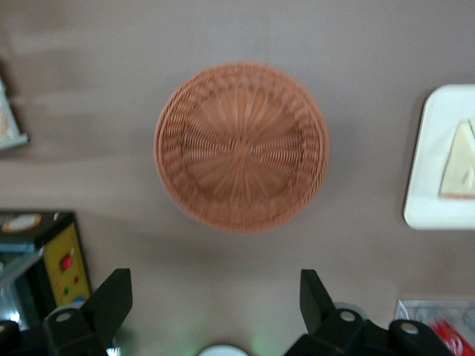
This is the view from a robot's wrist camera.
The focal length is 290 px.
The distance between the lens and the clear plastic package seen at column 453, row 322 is 63.7cm.
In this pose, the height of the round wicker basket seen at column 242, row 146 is 6.0cm.
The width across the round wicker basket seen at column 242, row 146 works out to 28.9cm.
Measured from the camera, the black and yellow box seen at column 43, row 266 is 49.9cm away.
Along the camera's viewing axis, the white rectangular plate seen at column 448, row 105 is 49.4cm out.
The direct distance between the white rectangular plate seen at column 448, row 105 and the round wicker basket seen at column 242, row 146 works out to 36.4cm.
